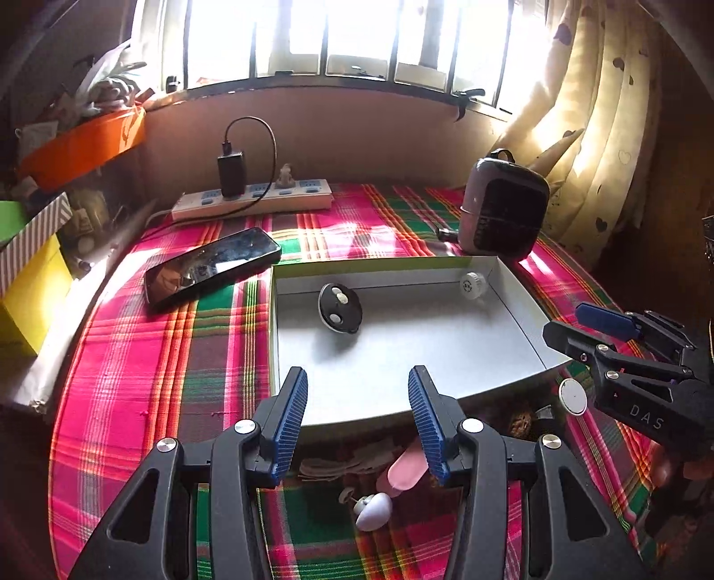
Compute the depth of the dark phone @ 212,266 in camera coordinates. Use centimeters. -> 26.3 centimetres
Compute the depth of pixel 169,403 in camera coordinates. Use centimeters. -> 16.1 centimetres
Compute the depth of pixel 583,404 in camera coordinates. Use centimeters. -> 15.3 centimetres
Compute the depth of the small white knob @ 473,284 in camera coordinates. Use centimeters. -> 25.9 centimetres
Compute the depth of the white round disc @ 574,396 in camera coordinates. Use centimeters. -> 15.9 centimetres
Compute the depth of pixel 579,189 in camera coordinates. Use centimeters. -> 54.5 centimetres
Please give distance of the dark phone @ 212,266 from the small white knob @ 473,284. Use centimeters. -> 27.2 centimetres
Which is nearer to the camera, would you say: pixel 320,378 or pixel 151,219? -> pixel 320,378
